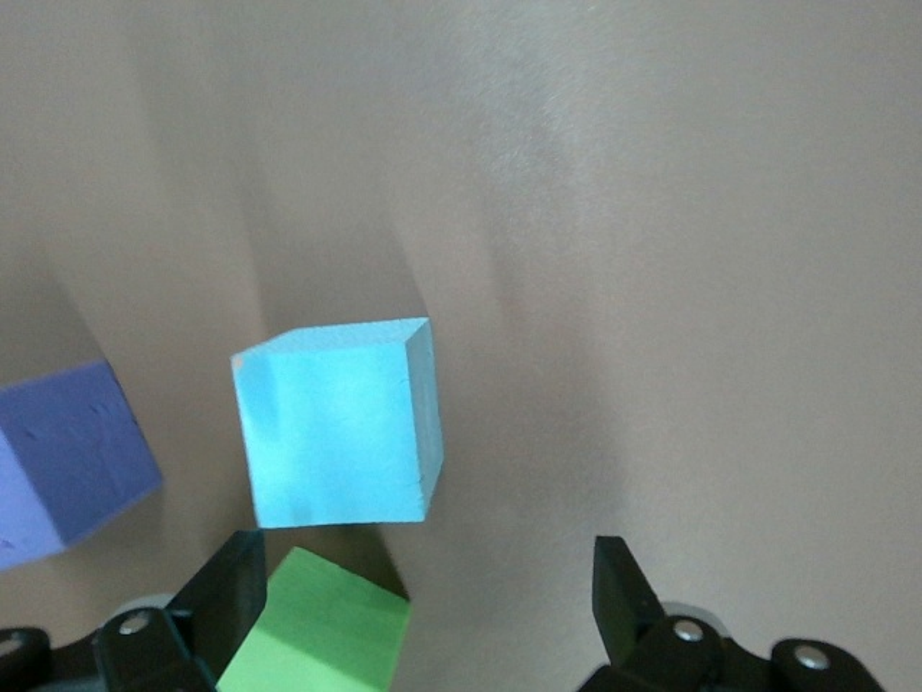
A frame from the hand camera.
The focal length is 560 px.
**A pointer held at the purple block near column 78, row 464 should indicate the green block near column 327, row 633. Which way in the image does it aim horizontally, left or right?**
right

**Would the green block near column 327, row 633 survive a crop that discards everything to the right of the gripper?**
yes

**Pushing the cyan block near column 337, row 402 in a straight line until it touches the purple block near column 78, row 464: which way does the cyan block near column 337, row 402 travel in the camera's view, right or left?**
left

